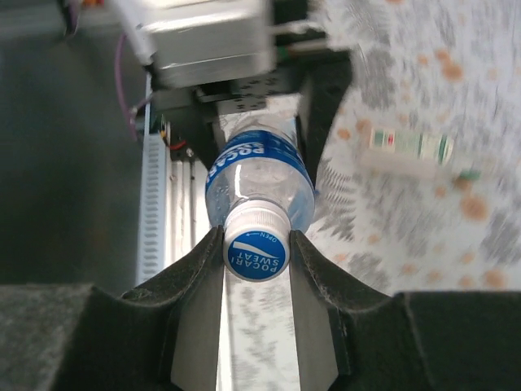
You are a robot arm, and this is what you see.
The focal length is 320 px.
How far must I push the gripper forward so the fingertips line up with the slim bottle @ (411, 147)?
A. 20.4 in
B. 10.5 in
B
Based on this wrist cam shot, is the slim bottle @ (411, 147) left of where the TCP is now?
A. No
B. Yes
A
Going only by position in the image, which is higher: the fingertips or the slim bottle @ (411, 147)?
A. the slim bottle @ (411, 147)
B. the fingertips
A
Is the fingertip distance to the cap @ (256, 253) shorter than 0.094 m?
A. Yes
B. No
A
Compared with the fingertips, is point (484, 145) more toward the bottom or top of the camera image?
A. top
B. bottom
A
